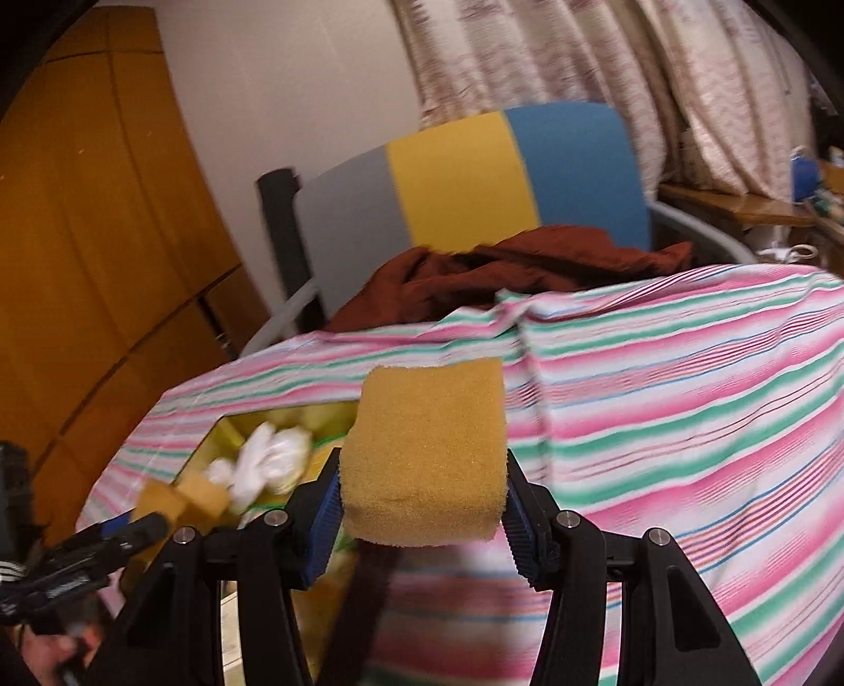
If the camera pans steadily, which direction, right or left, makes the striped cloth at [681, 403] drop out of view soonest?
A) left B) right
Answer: A
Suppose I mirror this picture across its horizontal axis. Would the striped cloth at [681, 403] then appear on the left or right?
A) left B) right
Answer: B
